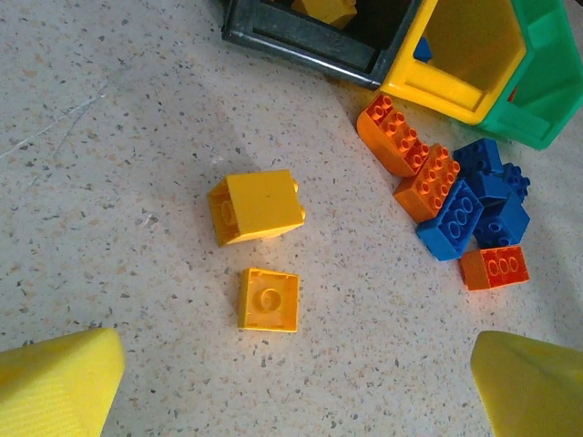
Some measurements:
Suppose the yellow lego at <253, 205> and the blue brick at <446, 234> were shifted, keeping their distances from the camera, so it looked straight through both. Which would be at the back, the blue brick at <446, 234> or the yellow lego at <253, 205>?
A: the yellow lego
B: the blue brick
B
Say someone nudges the blue brick at <446, 234> straight toward the middle of the picture. Would it slide left or right?
A: right
B: left
B
If this photo were rotated 180 degrees, which side of the yellow lego at <253, 205> would the blue brick at <446, 234> be on: left or right?
A: left
B: right
A
Suppose a leash fixed at the camera lets a toy go as far as the blue brick at <446, 234> at most. Could the toy get to the yellow lego at <253, 205>?
A: no
B: yes
B
